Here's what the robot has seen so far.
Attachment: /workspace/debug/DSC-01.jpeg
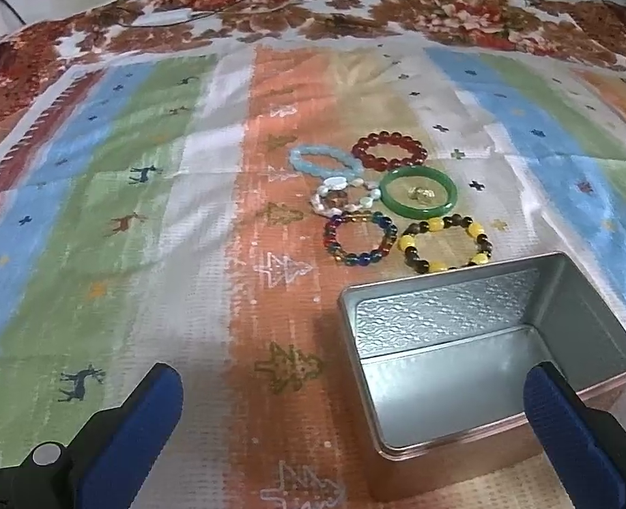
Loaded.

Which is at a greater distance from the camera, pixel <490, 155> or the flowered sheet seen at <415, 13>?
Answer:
flowered sheet seen at <415, 13>
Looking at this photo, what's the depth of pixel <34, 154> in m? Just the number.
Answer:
0.456
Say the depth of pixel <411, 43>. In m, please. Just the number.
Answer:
0.722
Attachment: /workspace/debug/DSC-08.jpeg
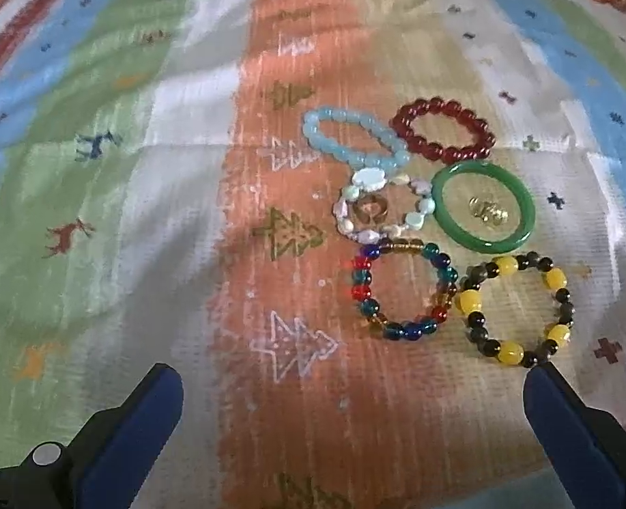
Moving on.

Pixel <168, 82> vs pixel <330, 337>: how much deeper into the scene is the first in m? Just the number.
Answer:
0.101
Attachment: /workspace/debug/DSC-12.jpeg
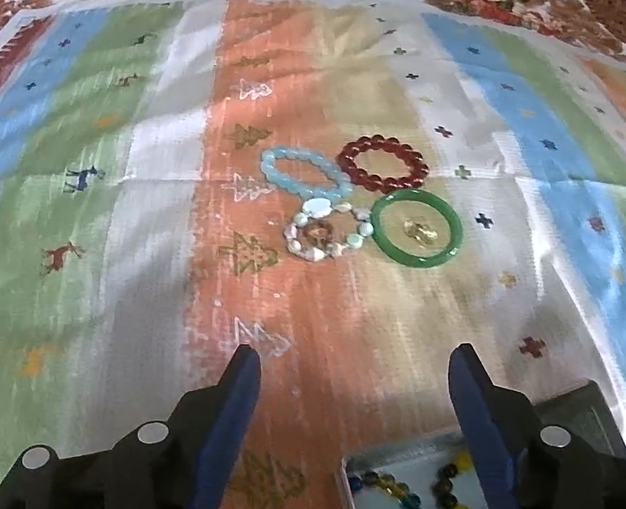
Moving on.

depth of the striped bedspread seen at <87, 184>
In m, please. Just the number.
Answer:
0.305
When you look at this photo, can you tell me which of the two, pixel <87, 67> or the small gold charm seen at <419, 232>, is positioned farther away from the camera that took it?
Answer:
pixel <87, 67>
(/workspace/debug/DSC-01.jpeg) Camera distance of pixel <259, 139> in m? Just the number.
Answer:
0.455
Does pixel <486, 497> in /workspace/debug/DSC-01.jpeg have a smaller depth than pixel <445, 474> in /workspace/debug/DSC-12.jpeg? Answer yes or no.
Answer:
Yes
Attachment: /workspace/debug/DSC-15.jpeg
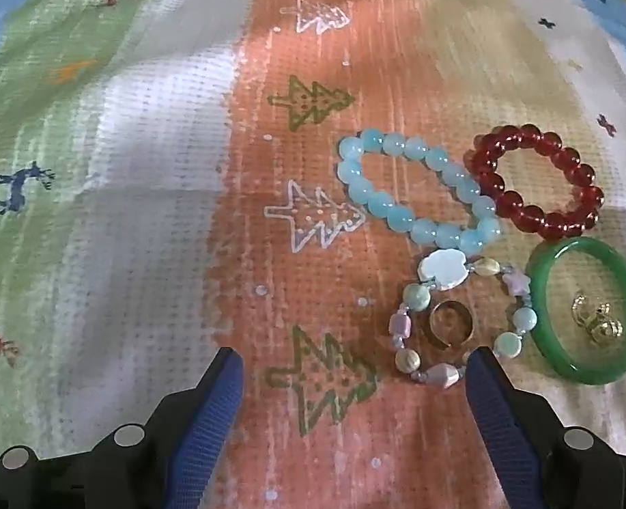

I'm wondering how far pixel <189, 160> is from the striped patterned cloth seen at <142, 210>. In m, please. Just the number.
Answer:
0.031
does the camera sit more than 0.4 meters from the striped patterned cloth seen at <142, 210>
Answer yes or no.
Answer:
No
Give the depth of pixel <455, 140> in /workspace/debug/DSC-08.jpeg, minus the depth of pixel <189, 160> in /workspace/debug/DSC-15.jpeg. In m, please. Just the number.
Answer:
0.113
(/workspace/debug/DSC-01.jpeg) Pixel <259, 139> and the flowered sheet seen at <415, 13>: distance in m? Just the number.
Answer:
0.642
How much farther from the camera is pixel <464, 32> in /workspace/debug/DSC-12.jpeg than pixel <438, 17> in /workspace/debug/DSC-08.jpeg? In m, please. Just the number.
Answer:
0.182
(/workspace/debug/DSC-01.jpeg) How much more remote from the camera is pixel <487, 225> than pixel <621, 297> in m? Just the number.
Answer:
0.068
